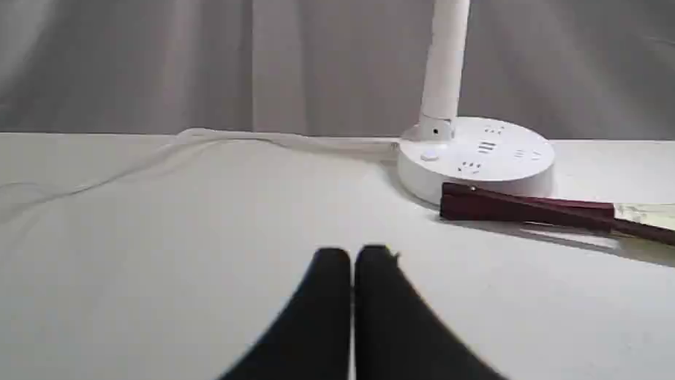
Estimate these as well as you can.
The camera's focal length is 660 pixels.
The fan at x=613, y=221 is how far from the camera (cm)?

About 52.0 cm.

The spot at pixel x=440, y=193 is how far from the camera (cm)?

About 57.0 cm.

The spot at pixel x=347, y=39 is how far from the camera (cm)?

About 138.5 cm.

